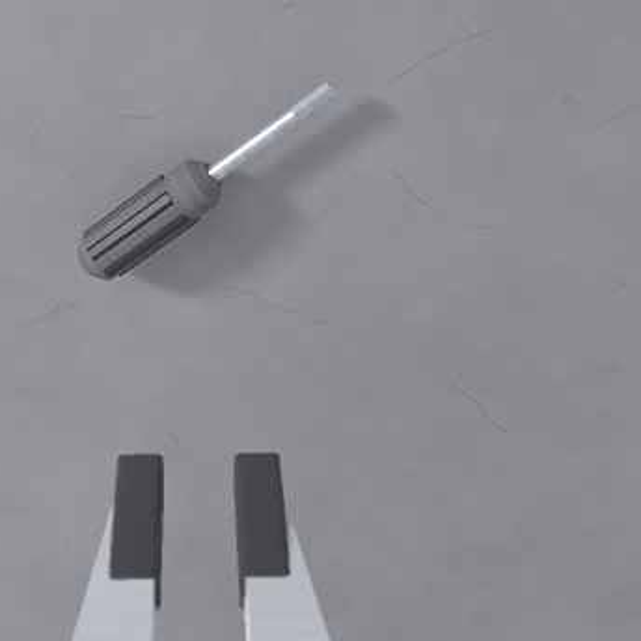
The left-right offset of the screwdriver near [176, 200] with respect to the end effector is 0.5 cm to the left.
In the gripper's forward direction, the gap from the tips to the screwdriver near [176, 200] measures 8.8 cm.
Projected onto the approach axis, the distance from the fingertips to point [619, 593] comes to 10.0 cm.
Relative to the gripper, point [619, 593] is on the right.
